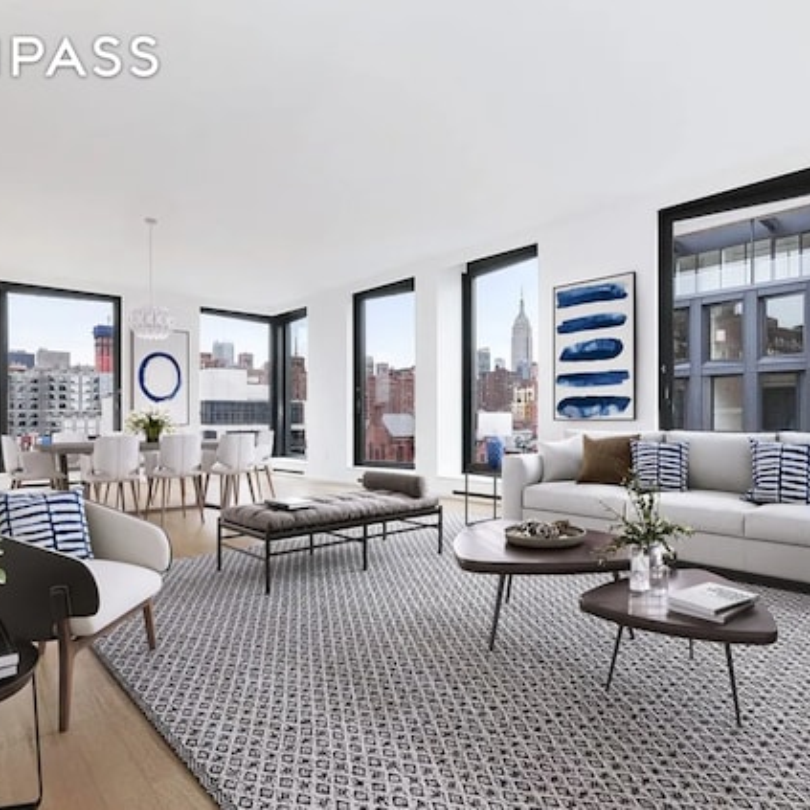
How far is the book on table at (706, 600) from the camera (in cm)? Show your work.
Endpoints: (668, 592), (746, 608)
Physical span ≈ 26.2 cm
Span in the image = √((746 - 668)² + (608 - 592)²) = 80 px
Focal length ≈ 650 px
Depth = focal length × physical span / span in the image = 650 × 26.2 / 80 = 212.9 cm
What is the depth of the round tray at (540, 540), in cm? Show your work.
Endpoints: (504, 539), (583, 540)
Physical span ≈ 35.9 cm
Span in the image = √((583 - 504)² + (540 - 539)²) = 79 px
Depth = focal length × physical span / span in the image = 650 × 35.9 / 79 = 295.4 cm
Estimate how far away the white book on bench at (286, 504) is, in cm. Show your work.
Endpoints: (264, 504), (314, 504)
Physical span ≈ 30.6 cm
Span in the image = 314 - 264 = 50 px
Depth = focal length × physical span / span in the image = 650 × 30.6 / 50 = 397.8 cm
